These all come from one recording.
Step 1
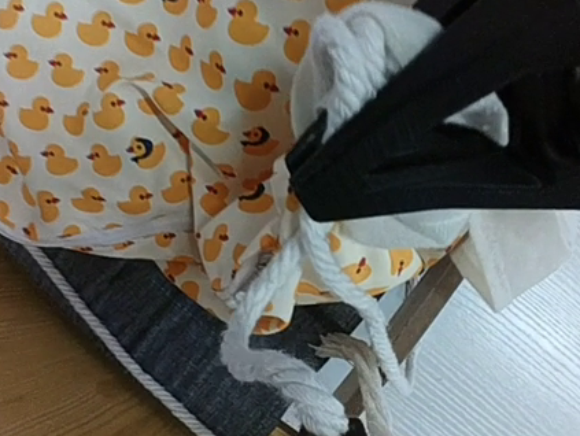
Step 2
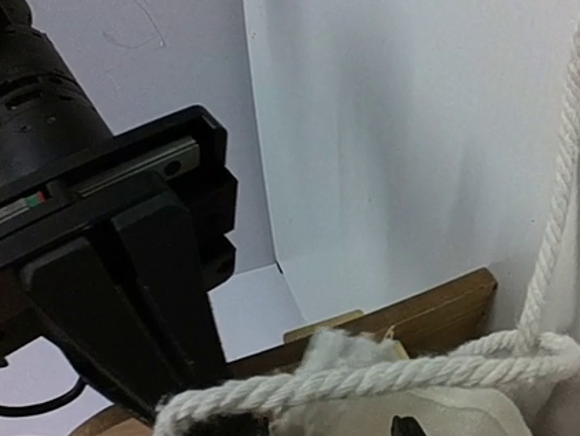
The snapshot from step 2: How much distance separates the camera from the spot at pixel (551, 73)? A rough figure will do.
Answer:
124 millimeters
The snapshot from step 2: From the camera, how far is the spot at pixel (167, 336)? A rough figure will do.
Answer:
105 millimeters
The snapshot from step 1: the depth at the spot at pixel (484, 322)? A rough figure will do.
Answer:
290 millimeters
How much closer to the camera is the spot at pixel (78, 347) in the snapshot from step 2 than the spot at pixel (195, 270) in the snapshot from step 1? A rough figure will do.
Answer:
133 millimeters
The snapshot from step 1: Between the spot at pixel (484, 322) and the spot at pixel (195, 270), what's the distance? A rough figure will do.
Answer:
192 millimeters
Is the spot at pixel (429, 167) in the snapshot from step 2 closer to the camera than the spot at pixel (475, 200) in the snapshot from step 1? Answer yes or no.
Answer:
No
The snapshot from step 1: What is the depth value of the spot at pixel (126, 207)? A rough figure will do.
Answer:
201 millimeters
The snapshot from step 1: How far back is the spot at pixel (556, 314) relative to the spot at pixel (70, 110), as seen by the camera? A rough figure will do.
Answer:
89 millimeters
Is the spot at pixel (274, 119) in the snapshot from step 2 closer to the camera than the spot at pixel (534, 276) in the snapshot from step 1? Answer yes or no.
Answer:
No
